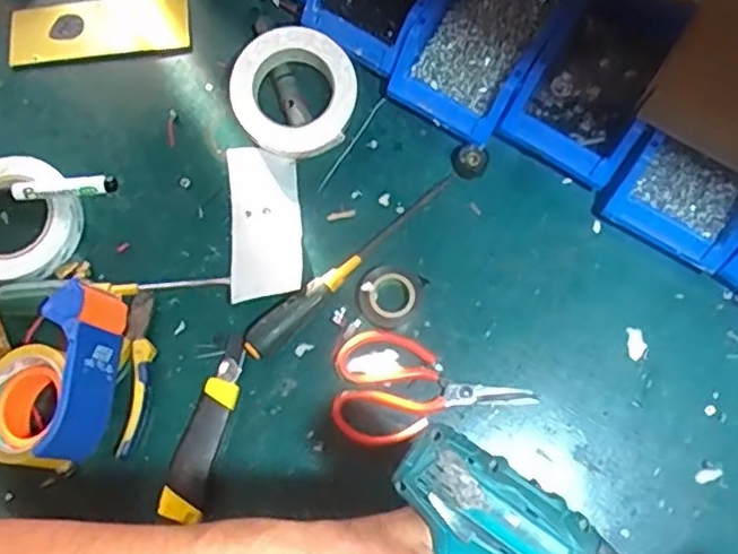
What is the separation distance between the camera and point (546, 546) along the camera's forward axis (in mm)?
384

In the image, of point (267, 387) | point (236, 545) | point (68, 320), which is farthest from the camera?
point (267, 387)

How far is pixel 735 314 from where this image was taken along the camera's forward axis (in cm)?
65.0

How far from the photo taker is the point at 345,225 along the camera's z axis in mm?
689

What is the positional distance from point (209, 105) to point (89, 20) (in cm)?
17.6

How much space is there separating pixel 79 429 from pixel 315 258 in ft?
0.837

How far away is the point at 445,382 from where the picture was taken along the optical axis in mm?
639

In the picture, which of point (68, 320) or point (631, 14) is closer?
point (68, 320)

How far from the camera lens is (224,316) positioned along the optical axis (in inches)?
26.00

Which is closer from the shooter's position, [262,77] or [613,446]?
[613,446]

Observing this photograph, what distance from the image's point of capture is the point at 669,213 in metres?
0.648

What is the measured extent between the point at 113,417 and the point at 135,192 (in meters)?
0.223

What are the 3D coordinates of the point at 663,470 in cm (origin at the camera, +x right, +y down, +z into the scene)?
(26.2, 17.2, 62.4)

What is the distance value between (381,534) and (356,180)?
15.34 inches

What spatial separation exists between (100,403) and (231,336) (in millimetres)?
126

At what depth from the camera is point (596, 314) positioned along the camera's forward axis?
0.660m

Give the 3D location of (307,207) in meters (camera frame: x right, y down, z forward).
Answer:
(-0.060, -0.069, 0.694)

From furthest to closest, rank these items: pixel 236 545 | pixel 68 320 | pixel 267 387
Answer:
pixel 267 387
pixel 68 320
pixel 236 545

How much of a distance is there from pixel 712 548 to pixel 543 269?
0.927 ft

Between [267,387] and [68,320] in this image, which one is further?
[267,387]

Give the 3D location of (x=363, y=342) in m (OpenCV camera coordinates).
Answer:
(-0.005, 0.060, 0.652)

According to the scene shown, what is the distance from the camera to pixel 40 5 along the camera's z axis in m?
0.772

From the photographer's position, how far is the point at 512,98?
657 millimetres
